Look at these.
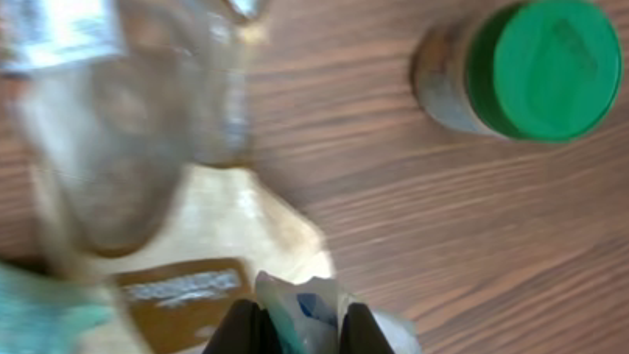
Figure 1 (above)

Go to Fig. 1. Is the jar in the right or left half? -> Right.
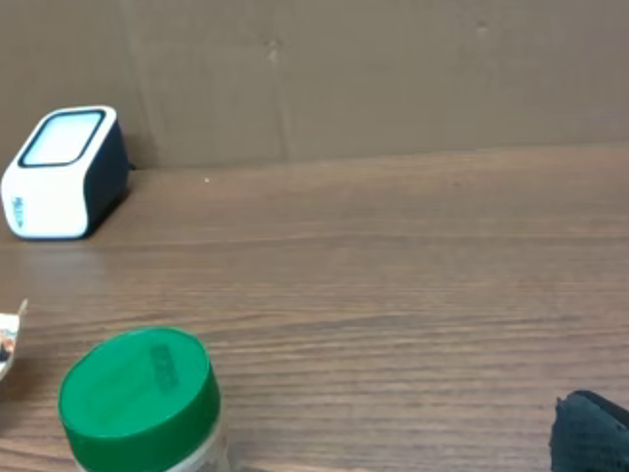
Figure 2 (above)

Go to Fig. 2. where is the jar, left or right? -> Left.
